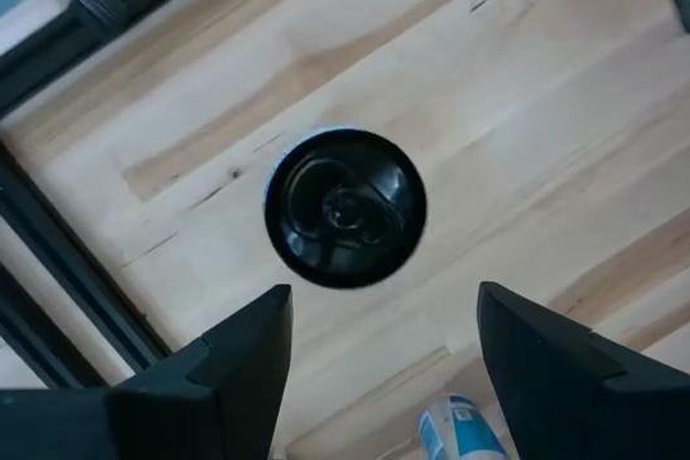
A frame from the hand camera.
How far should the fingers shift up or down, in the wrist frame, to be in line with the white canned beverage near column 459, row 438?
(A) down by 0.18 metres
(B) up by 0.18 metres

(A) down by 0.18 metres

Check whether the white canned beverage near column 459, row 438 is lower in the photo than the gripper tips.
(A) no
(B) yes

(B) yes

